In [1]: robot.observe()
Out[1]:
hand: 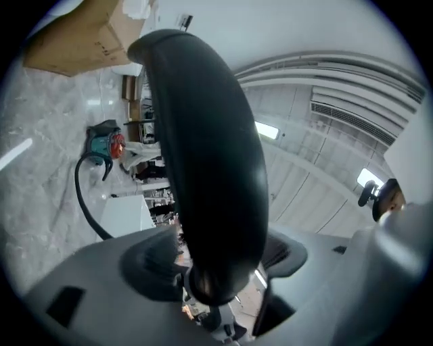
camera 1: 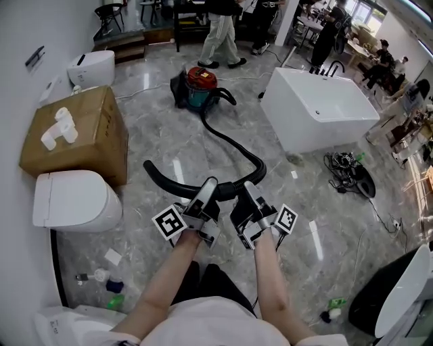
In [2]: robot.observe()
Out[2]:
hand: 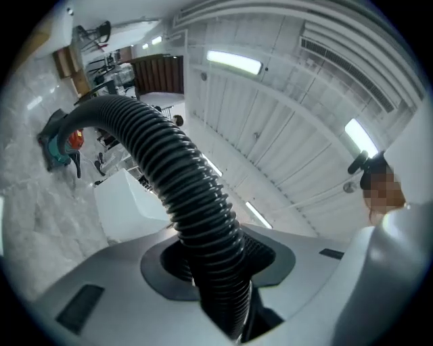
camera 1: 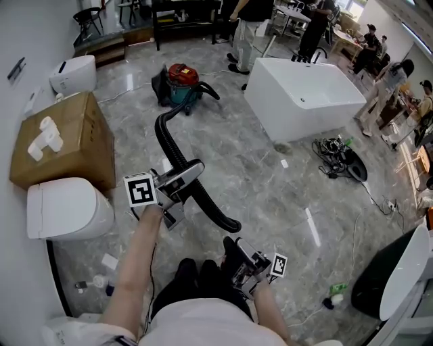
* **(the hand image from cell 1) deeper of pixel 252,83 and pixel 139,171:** pixel 139,171
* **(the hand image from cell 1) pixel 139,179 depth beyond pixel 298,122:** 3.6 feet
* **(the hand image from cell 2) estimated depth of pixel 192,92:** 8.4 feet
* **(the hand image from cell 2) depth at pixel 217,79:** 5.9 feet
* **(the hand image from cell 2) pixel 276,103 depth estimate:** 4.3 feet
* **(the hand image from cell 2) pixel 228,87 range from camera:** 5.8 feet
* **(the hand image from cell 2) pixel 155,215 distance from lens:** 4.4 feet
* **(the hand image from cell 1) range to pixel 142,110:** 7.4 feet
